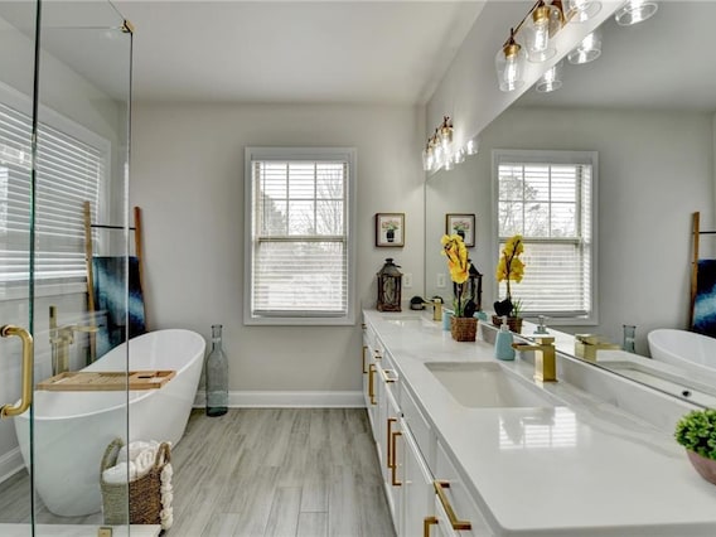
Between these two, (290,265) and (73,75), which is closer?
(73,75)

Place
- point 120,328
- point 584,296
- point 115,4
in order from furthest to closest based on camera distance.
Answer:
1. point 115,4
2. point 120,328
3. point 584,296

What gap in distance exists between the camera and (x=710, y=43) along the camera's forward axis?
2.90 feet

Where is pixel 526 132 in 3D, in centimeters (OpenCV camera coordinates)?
(73, -59, 166)

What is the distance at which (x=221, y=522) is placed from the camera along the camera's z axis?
6.28ft

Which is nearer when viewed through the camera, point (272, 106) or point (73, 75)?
point (73, 75)

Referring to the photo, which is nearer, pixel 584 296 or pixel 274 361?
pixel 584 296

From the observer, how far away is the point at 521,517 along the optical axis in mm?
609

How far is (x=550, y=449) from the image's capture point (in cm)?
84

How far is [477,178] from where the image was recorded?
2143 millimetres

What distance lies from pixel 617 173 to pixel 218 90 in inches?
122

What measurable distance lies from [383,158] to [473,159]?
1406 millimetres

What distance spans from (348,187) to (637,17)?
252 centimetres

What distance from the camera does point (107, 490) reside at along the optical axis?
5.39 feet

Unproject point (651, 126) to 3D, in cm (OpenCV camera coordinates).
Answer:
(79, -38, 104)

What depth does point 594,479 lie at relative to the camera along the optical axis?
72 cm

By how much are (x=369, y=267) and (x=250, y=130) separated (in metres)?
1.67

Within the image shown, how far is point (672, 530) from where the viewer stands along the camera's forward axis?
60cm

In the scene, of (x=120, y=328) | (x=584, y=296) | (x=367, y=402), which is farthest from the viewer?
(x=367, y=402)

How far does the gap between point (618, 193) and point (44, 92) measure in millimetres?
1954

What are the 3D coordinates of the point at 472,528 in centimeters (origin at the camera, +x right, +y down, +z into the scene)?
(22, 50, 74)

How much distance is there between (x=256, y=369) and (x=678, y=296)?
3.14m

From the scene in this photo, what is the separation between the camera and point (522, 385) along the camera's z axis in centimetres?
138
